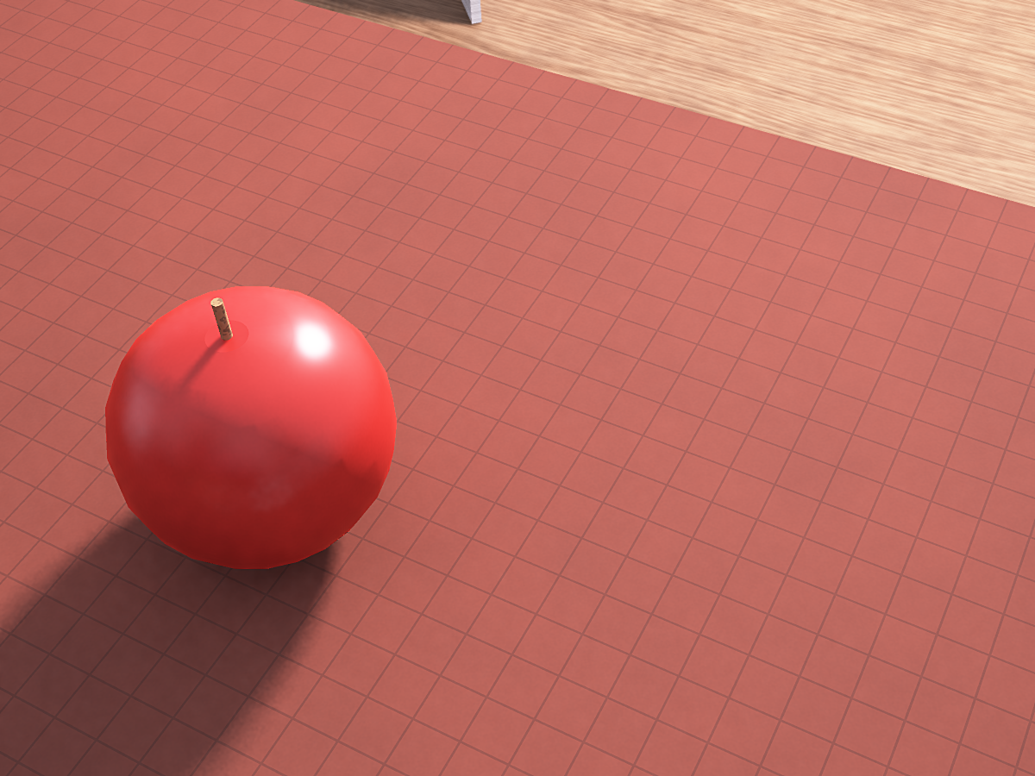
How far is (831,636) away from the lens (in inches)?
11.71

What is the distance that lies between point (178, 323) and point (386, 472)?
5.7 centimetres

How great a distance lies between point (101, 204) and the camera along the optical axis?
406 mm

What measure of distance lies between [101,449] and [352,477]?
0.294ft

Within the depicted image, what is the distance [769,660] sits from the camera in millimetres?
294

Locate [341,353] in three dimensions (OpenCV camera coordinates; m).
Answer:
(-0.038, -0.007, 0.289)

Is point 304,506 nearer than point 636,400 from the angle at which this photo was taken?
Yes

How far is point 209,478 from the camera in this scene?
0.902 feet

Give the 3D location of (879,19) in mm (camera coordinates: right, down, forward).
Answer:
(499, -508, 1839)

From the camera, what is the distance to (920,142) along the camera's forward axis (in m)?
1.660

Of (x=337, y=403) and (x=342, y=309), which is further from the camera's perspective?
(x=342, y=309)

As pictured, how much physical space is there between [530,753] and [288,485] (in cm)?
7.6

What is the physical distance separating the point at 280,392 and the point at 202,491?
2.6cm

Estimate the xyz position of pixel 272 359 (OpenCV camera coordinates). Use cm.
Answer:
(-5.1, -0.6, 28.0)

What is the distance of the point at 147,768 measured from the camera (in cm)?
28.3

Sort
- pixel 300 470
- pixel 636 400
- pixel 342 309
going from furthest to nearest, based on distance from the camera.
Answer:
1. pixel 342 309
2. pixel 636 400
3. pixel 300 470

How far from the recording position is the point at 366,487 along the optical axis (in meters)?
0.294

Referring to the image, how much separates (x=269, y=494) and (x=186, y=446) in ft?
0.064

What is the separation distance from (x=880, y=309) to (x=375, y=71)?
0.616 ft

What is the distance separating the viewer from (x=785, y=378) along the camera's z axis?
13.72 inches

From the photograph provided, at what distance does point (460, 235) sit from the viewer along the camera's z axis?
15.36 inches

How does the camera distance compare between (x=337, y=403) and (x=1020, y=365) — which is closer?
(x=337, y=403)

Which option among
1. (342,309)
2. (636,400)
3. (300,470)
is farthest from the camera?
(342,309)
